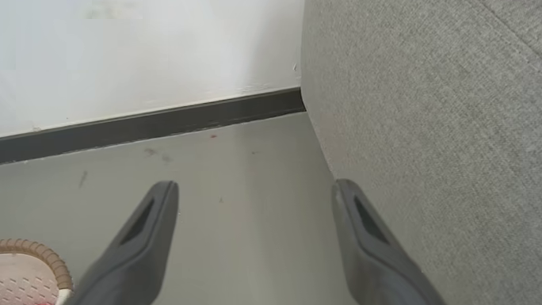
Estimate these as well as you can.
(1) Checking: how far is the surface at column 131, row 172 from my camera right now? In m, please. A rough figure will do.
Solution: The camera is 0.58 metres from the surface at column 131, row 172.
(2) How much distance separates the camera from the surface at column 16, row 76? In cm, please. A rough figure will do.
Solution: 52 centimetres from the camera.
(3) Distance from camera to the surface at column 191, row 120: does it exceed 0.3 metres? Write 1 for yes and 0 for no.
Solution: 1
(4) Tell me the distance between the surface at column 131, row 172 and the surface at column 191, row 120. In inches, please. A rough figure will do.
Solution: I get 5 inches.
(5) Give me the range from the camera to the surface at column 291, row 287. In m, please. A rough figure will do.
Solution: 0.45 metres or so.
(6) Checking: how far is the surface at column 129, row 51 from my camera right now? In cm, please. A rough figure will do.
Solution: It's 52 centimetres away.
